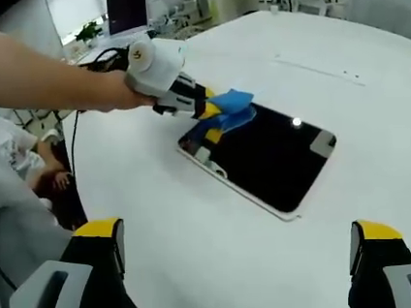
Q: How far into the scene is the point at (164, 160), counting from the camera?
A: 34.4 cm
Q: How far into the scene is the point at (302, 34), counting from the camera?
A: 59.3 cm
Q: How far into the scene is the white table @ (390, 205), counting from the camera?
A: 17.7 cm
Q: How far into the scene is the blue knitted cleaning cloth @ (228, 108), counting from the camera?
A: 34.9 cm
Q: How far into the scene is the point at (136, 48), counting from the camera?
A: 20.4 cm
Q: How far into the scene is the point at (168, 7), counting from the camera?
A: 348.6 cm
